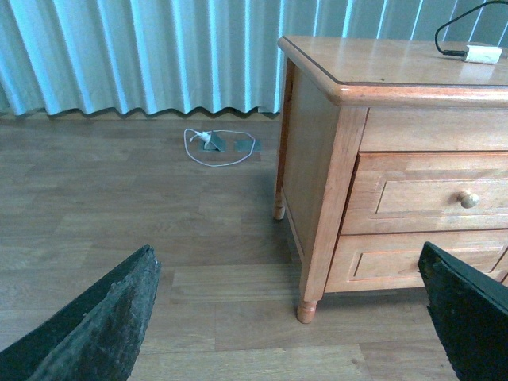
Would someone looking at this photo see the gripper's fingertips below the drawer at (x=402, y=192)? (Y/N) Y
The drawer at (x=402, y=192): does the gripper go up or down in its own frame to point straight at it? down
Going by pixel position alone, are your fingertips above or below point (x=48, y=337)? above
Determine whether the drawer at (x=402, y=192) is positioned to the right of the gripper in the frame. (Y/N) Y
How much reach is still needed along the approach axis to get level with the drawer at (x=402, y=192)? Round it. 34cm
